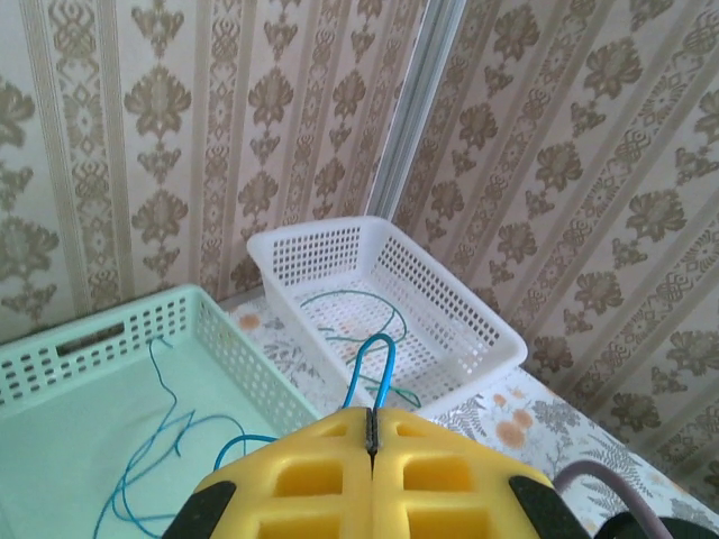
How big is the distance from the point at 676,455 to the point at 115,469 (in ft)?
2.424

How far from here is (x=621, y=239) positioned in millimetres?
598

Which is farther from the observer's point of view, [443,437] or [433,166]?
[433,166]

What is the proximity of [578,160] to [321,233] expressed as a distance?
1.265ft

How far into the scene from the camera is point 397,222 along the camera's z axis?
2.800ft

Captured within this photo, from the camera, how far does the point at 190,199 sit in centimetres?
52.9

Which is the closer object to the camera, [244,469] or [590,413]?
[244,469]

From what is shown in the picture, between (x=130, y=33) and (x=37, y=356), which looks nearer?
(x=130, y=33)

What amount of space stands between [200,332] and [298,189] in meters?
0.255

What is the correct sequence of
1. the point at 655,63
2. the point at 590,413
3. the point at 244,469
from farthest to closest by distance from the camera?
the point at 590,413 → the point at 655,63 → the point at 244,469

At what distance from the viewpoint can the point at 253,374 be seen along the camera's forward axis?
19.82 inches

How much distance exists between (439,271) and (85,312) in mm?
474

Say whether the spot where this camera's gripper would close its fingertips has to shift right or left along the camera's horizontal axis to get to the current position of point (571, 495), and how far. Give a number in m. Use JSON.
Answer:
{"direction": "right", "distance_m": 0.257}

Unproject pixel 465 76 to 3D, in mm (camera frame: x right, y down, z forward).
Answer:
(158, -299, 672)

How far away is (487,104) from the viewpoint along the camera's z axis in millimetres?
665

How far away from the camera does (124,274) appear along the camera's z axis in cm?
51.9

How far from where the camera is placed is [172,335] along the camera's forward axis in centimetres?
55.2

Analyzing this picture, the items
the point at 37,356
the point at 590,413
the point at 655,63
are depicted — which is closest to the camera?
the point at 37,356

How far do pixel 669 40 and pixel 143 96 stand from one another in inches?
22.86

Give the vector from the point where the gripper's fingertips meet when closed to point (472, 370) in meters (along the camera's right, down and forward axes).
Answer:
(0.155, 0.109, 0.535)

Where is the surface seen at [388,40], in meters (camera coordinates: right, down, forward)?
(0.036, -0.330, 0.626)

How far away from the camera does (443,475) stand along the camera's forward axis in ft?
0.233

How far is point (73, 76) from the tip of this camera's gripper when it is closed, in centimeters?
42.0

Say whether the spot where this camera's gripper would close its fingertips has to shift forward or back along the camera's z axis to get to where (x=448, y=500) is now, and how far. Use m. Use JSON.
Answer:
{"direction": "back", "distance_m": 0.035}

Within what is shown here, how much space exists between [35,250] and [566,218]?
0.658 m

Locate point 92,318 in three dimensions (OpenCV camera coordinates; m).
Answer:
(-0.290, 0.052, 0.465)

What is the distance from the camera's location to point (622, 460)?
0.603 m
